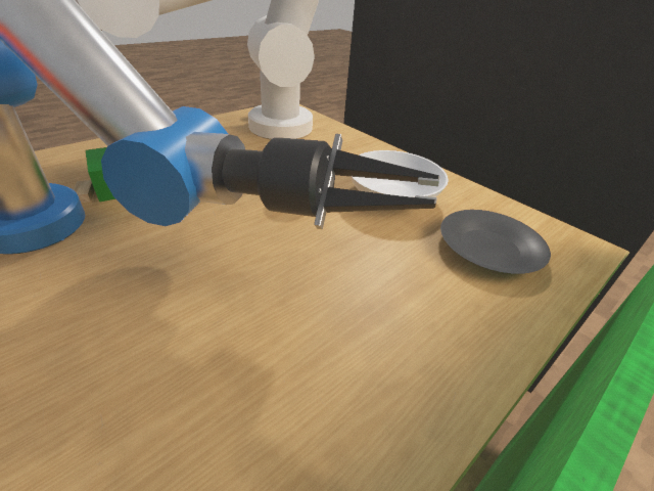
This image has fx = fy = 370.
Quick check: how far is the plate near 496,241 from the block near 84,190?
608 mm
Given 200 mm, is the plate near 496,241 nearer the camera than that? Yes or no?
no
Tell me how far into the scene the block near 84,190 sits, measured from the camera.
547 mm
Work out how far the spot at 54,1 is from the camera's viewpoint.
308 mm
